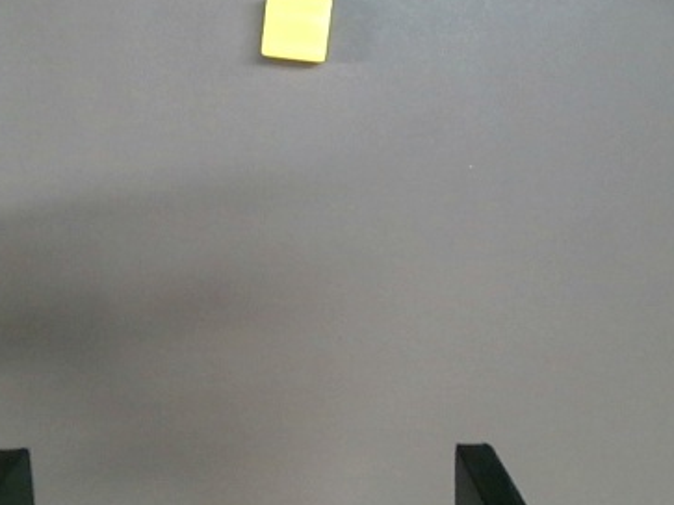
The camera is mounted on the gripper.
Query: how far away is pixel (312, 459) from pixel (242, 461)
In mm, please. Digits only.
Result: 64
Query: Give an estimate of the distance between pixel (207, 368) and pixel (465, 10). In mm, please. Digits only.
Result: 378
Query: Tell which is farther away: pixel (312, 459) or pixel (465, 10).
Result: pixel (312, 459)
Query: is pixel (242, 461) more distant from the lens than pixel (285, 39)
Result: yes
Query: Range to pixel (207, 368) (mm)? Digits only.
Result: 644
